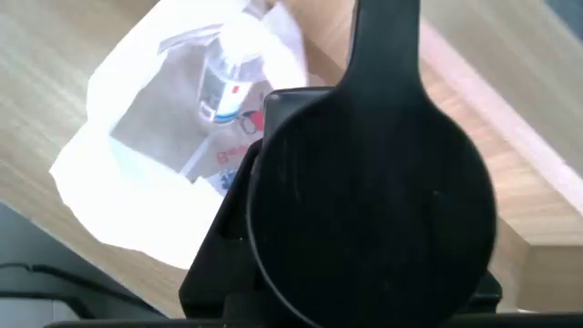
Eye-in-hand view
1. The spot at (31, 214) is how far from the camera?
approximately 31.9 cm
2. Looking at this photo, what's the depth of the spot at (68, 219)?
approximately 33.5 cm
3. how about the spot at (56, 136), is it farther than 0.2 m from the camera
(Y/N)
Y
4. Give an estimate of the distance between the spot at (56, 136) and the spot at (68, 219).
approximately 9.5 cm
